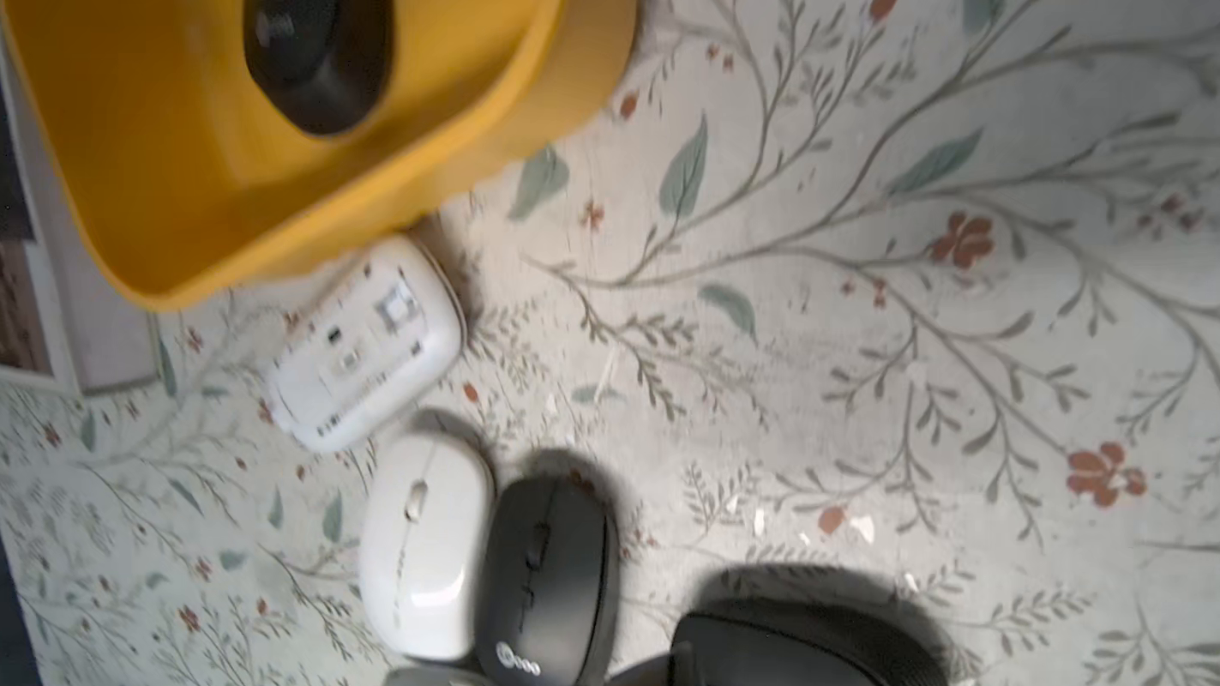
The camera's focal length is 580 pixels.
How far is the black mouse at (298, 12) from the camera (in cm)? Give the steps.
Actual size ~ 5.6 cm
Edge pixels: (243, 12), (393, 12)
Apparent size = 393 - 243 = 150 px
Depth = focal length * actual size / apparent size = 580 * 5.6 / 150 = 21.7 cm
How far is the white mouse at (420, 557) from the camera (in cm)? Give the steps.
Actual size ~ 9.5 cm
Edge pixels: (407, 655), (437, 434)
Apparent size = sqrt((437 - 407)**2 + (655 - 434)**2) = 223 px
Depth = focal length * actual size / apparent size = 580 * 9.5 / 223 = 24.7 cm
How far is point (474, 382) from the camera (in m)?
0.256
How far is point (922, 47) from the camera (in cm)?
16.8
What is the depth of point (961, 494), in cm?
18.7
